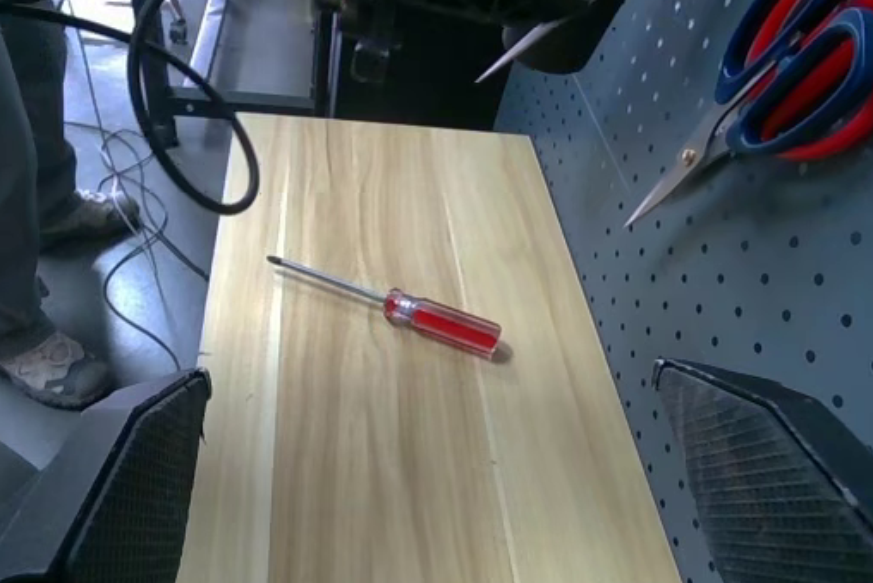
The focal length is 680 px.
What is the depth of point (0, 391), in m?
1.193
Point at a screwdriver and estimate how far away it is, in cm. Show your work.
Location: (459, 329)
Edge pixels: (266, 259), (497, 343)
Size in the image = √((497 − 266)² + (343 − 259)²) = 246 px
Actual size ≈ 18.3 cm
Depth = focal length × actual size ÷ size in the image = 680 × 18.3 ÷ 246 = 50.6 cm
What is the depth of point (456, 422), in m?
0.439
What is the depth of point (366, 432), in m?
0.426
